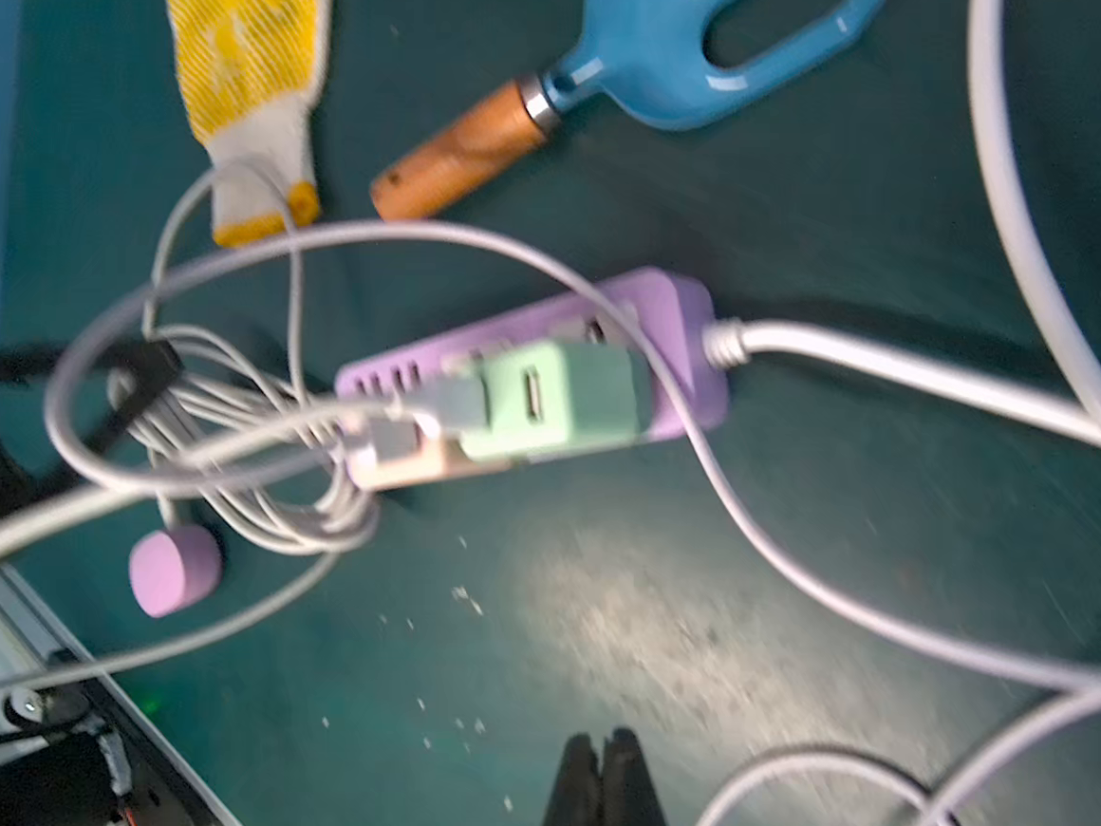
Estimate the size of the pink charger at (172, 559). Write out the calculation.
Real size ≈ 4.3 cm
Opposite edges: (162, 529), (188, 606)
Size in pixels = √((188 - 162)² + (606 - 529)²) = 81 px
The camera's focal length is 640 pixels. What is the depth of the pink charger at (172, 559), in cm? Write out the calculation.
Distance = focal length · real size / size in pixels = 640 · 4.3 / 81 = 34.0 cm
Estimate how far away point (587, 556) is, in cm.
25.0
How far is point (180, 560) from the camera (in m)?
0.359
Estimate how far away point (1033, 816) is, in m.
0.181
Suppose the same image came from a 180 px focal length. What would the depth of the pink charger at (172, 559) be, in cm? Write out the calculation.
Distance = focal length · real size / size in pixels = 180 · 4.3 / 81 = 9.6 cm
